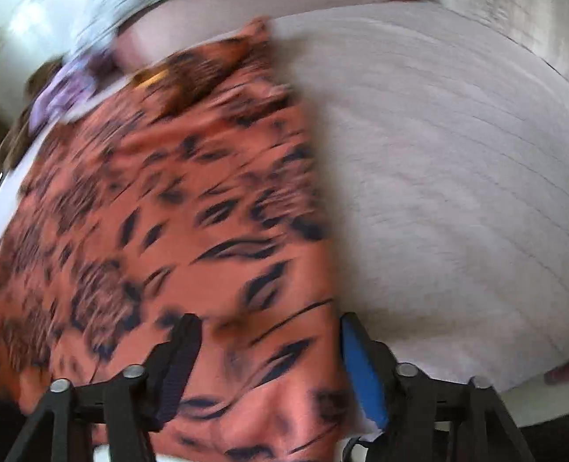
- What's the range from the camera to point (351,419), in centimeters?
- 9.6 centimeters
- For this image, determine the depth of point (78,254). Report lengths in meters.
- 0.170 meters
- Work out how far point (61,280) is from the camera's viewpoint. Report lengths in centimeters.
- 16.2 centimeters
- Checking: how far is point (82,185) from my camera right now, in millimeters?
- 219 millimeters
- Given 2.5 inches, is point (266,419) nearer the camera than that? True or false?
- false
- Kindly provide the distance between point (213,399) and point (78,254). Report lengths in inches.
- 6.3 inches
